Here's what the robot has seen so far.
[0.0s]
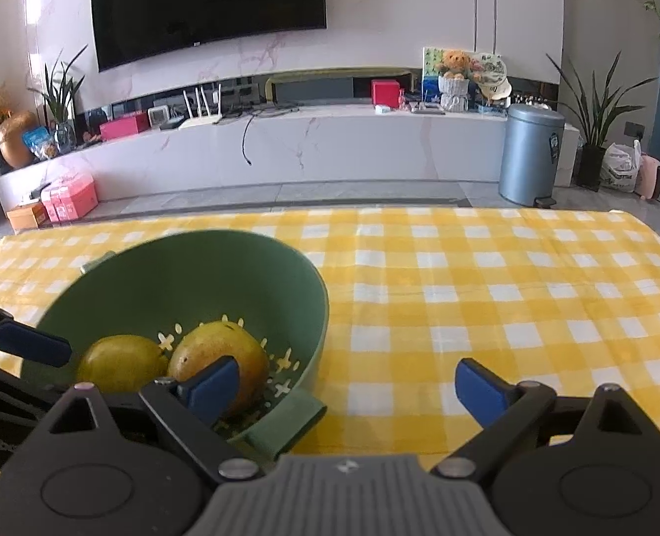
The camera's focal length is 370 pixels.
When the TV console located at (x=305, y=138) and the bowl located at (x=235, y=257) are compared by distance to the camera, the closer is the bowl.
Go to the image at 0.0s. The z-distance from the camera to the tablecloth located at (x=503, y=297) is 0.31 m.
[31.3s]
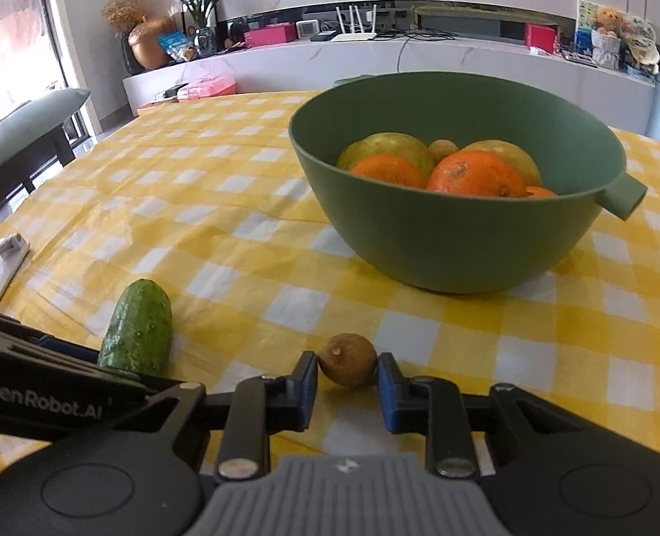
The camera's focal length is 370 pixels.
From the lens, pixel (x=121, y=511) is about 0.04 m away.
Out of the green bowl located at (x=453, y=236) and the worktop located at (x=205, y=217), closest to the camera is the green bowl.
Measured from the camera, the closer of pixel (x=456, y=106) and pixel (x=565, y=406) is pixel (x=565, y=406).
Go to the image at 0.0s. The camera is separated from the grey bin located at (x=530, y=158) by 1.26 m.
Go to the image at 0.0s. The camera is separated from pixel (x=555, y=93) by 1.51 m.
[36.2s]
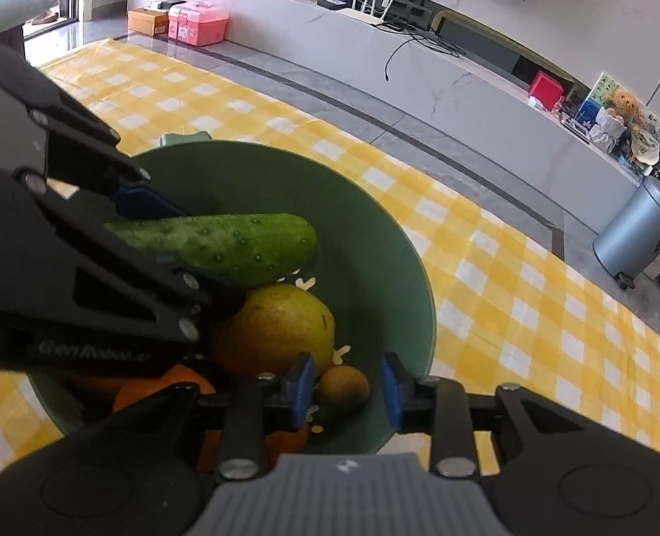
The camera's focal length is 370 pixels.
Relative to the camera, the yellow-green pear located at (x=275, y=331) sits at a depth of 0.17 m.
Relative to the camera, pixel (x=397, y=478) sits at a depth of 0.05 m.
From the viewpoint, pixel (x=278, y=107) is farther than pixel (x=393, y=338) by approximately 0.23 m.
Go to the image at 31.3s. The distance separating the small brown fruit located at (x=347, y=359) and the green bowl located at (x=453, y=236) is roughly 0.06 m.
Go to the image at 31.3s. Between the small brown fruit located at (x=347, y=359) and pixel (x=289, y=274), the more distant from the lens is pixel (x=289, y=274).
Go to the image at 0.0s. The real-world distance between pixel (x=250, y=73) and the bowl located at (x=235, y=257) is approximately 1.65 m.
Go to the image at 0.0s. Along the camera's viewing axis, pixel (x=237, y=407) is 0.20 m out.
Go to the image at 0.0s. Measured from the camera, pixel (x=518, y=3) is 1.27 m away.
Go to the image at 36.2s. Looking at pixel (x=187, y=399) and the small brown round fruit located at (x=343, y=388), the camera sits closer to pixel (x=187, y=399).
